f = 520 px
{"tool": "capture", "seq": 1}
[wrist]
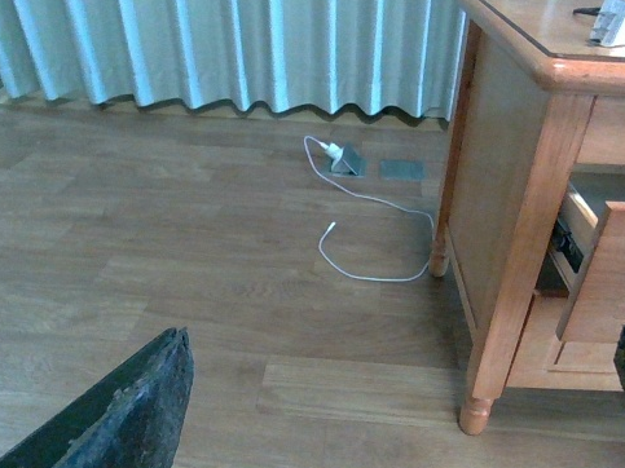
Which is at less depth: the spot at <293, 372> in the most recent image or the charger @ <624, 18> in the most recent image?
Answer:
The charger @ <624, 18> in the most recent image.
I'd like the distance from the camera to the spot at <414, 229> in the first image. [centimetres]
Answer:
115.7 cm.
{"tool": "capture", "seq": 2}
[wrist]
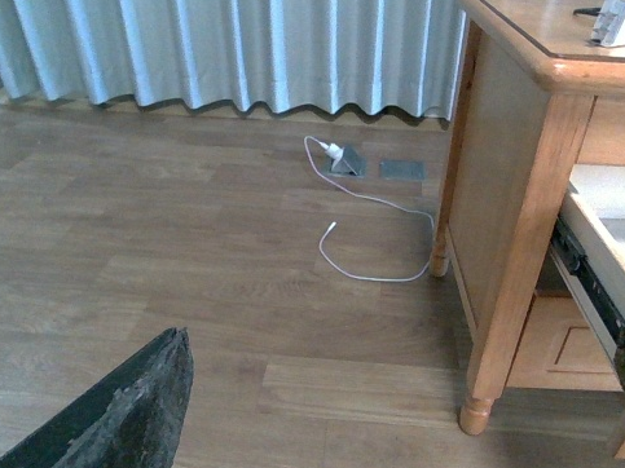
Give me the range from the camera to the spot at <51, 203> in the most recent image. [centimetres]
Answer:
124.3 cm.
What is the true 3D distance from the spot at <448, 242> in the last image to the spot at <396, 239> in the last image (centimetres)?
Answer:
22.1 cm.
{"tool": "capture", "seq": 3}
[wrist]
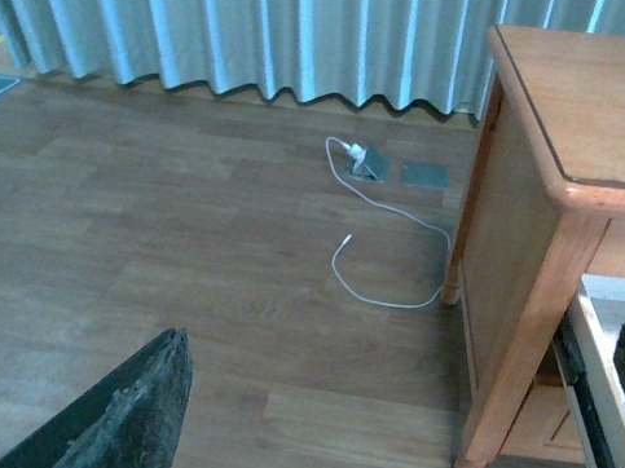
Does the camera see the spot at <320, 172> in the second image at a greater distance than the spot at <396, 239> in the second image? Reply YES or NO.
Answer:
YES.
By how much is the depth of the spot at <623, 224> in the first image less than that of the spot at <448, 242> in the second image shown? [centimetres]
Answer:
51.3 cm.
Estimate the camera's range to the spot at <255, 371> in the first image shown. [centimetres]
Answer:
80.4 cm.
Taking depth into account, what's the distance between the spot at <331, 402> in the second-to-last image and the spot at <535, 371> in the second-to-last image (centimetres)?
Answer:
29.5 cm.
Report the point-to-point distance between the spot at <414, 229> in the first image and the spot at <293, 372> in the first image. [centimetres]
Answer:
49.5 cm.
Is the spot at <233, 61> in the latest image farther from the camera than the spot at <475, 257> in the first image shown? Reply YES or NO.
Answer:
YES.
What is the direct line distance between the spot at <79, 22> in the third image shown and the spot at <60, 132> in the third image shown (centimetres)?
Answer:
38.8 cm.
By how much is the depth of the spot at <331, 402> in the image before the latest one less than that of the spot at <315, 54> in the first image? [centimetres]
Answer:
87.6 cm.
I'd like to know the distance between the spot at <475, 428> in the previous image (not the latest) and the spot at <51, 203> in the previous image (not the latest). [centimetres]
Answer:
105.7 cm.
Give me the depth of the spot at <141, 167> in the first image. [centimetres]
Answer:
141.6 cm.
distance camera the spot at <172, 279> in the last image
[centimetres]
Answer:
103.4 cm.
